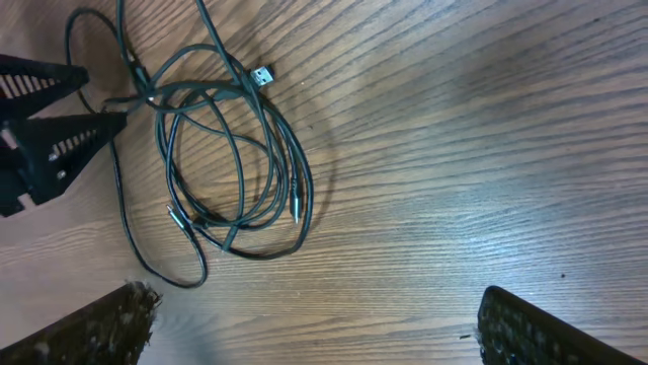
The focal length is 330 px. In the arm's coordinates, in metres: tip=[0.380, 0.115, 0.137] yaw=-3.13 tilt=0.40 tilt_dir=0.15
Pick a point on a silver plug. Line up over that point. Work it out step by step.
Silver plug: at (261, 74)
Where the gripper would land: (407, 139)
Error right in the image ≈ -0.104 m
Error up in the image ≈ 0.034 m
Image right, in the arm's axes = (cos(yaw), sin(yaw)) = (cos(-3.13), sin(-3.13)) = (-1.000, -0.012)
Image up, in the arm's axes = (-sin(yaw), cos(yaw)) = (0.012, -1.000)
Move = error right * image right + error up * image up = -0.104 * (-1.000, -0.012) + 0.034 * (0.012, -1.000) = (0.104, -0.033) m
New position = tip + move = (0.380, 0.115) + (0.104, -0.033) = (0.484, 0.082) m
Length of the move = sqrt(0.104^2 + (-0.033)^2) = 0.109 m
Lined up before moving (within 0.02 m)? 0.109 >= 0.02, so no
